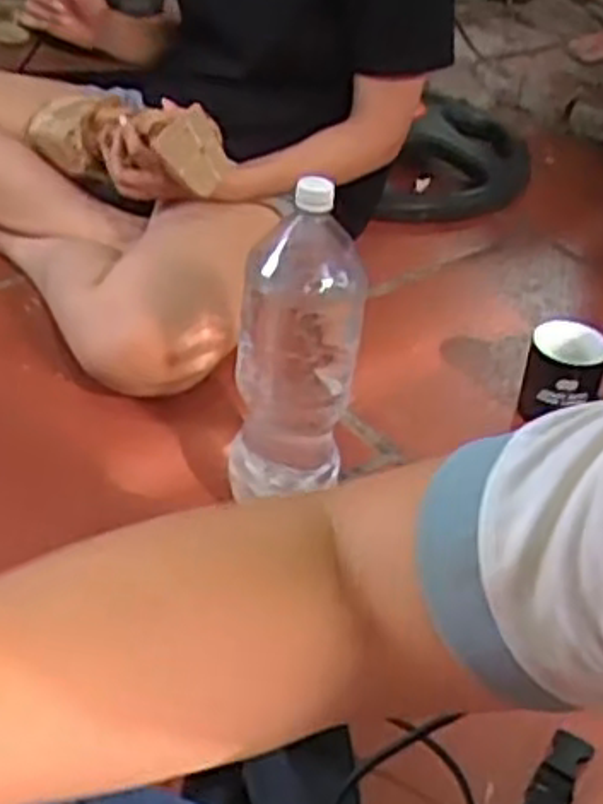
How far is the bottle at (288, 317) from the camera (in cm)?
88.2
